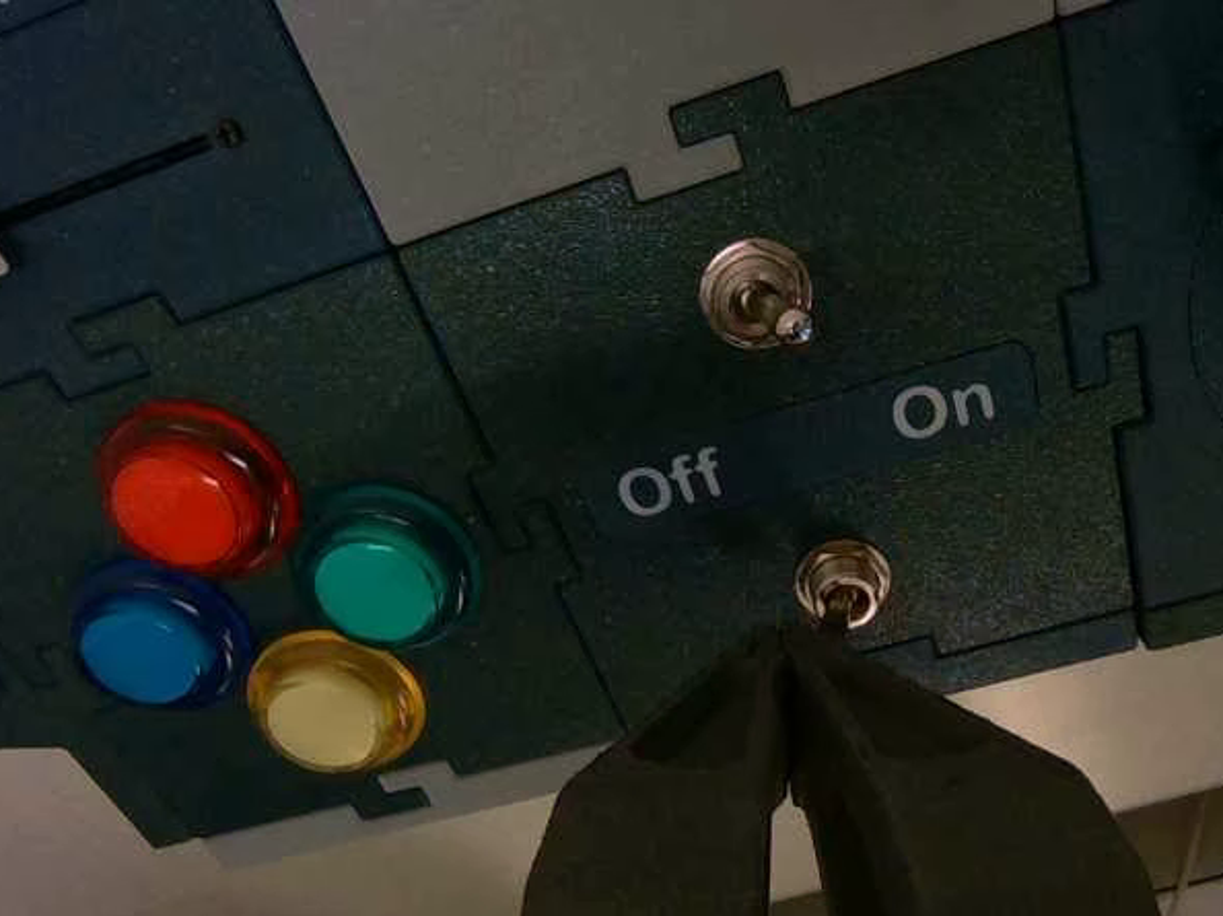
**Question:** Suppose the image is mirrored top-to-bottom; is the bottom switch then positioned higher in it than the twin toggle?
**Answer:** yes

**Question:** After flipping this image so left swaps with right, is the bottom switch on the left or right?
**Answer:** left

